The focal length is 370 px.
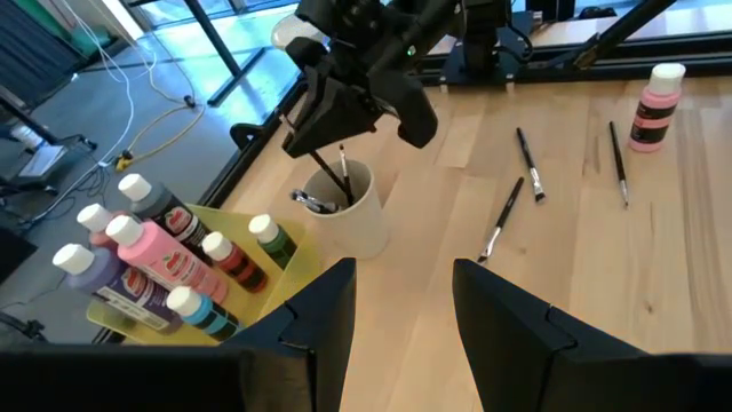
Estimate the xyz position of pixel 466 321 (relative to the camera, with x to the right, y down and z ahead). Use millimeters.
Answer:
(25, 28, 94)

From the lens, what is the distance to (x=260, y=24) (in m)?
3.573

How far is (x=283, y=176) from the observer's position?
24.35 inches

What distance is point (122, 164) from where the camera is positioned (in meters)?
2.674

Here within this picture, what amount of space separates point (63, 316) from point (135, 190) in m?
1.956

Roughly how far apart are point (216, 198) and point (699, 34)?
753mm

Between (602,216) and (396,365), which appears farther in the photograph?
(602,216)

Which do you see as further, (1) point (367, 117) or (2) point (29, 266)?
(2) point (29, 266)

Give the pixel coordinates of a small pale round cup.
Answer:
(342, 212)

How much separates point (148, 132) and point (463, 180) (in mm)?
3075

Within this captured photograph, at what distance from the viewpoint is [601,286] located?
358 mm

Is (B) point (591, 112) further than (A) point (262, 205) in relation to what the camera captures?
No

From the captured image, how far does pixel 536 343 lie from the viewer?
0.062 metres

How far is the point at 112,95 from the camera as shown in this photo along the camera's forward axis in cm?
364.3

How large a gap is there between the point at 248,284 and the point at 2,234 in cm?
267.0

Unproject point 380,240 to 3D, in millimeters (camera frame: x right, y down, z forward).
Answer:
(13, 38, 449)

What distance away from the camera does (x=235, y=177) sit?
64.4 cm

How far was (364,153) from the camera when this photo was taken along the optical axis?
1.943ft
